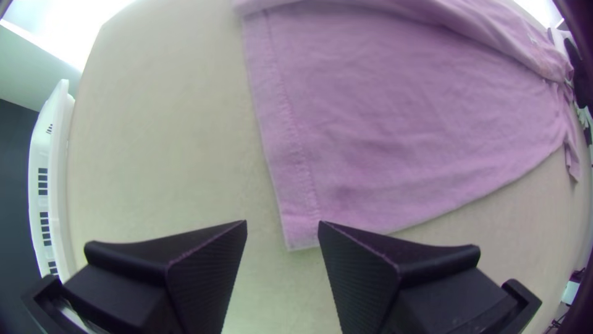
Give an estimate of the distance between the point at (223, 194) and the point at (125, 180). In centimetres, please. A rough figure will do. Don't use digits.
eleven centimetres
What's the depth to the point at (420, 89), in centimetres? A rough figure will do. Don't use digits.
thirteen centimetres
Answer this for the image: the point at (125, 180) closer to the camera than the point at (325, 125)?
no
So how far away from us is the point at (223, 194) in this picture, in centimetres? A rough figure will do. Don't use digits.
fourteen centimetres
Need depth of the point at (259, 91) from the camera. In centimetres, please. A rough figure will do. Don't use digits.
fifteen centimetres
Determine the distance from the point at (325, 125) to the point at (259, 91). In centimetres, please. A rough figure will do. Don't use digits.
five centimetres
How far from the camera would you say the point at (200, 242) is, in centimetres? A rough figure will do. Don't use digits.
six centimetres
